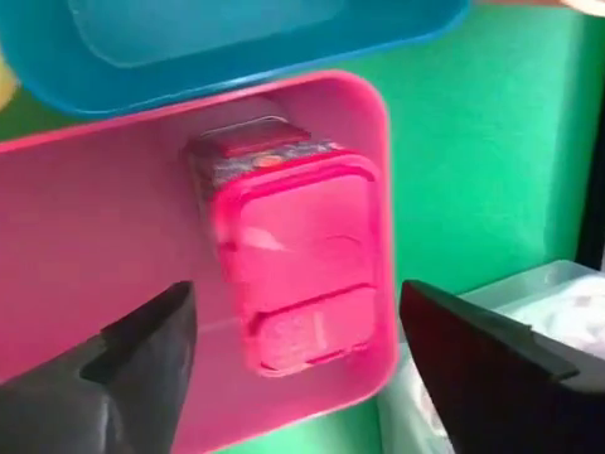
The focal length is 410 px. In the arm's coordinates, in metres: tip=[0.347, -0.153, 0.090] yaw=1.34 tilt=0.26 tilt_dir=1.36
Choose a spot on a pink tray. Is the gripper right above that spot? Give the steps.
Pink tray: pixel (48, 266)
Where the gripper would land: (303, 295)
Gap right in the picture ≈ -0.085 m
Gap up in the picture ≈ -0.021 m (measured parallel to the ground, though from here the point appears above the landing spot)
Picture right, in the arm's axes = (cos(yaw), sin(yaw)) = (cos(1.34), sin(1.34)) = (0.229, 0.973)
Picture up, in the arm's axes = (-sin(yaw), cos(yaw)) = (-0.973, 0.229)
Move = gap right * picture right + gap up * picture up = -0.085 * (0.229, 0.973) + (-0.021) * (-0.973, 0.229) = (0.001, -0.088) m
Goal = tip + move = (0.347, -0.153) + (0.001, -0.088) = (0.348, -0.241) m
Length of the move = sqrt(0.001^2 + (-0.088)^2) = 0.088 m
Lined up (within 0.02 m)? 0.088 >= 0.02, so no
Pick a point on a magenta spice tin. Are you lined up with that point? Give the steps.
Magenta spice tin: pixel (293, 254)
Where the gripper would land: (303, 295)
Gap right in the picture ≈ -0.003 m
Gap up in the picture ≈ 0.013 m
Picture right, in the arm's axes = (cos(yaw), sin(yaw)) = (cos(1.34), sin(1.34)) = (0.229, 0.973)
Picture up, in the arm's axes = (-sin(yaw), cos(yaw)) = (-0.973, 0.229)
Move = gap right * picture right + gap up * picture up = -0.003 * (0.229, 0.973) + 0.013 * (-0.973, 0.229) = (-0.013, 0.000) m
Goal = tip + move = (0.347, -0.153) + (-0.013, 0.000) = (0.334, -0.153) m
Length of the move = sqrt((-0.013)^2 + 0.000^2) = 0.013 m
Lined up (within 0.02 m)? 0.013 < 0.02, so yes
